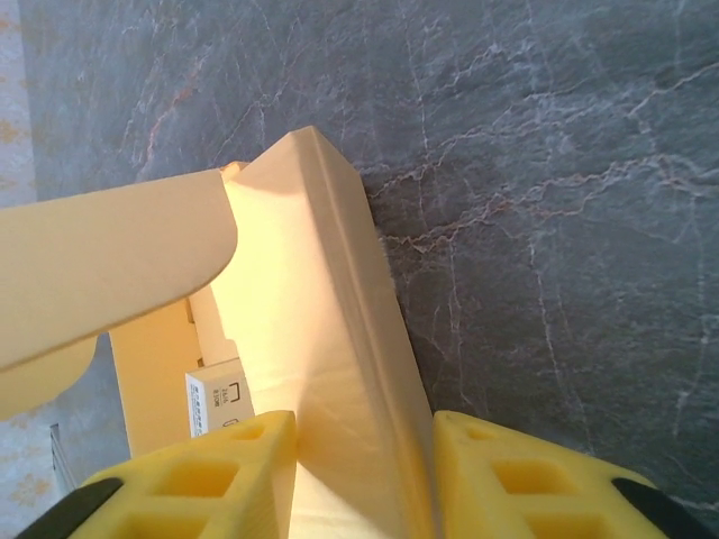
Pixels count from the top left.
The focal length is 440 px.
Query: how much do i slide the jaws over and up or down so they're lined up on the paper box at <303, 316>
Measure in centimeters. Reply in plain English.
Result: Slide 1.4 cm left and 1.8 cm up.
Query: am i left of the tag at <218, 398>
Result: No.
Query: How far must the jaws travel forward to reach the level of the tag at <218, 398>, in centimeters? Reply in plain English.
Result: 6.2 cm.
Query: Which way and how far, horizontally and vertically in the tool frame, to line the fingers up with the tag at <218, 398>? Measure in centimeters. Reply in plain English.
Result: Go 5.7 cm left and 4.9 cm down.
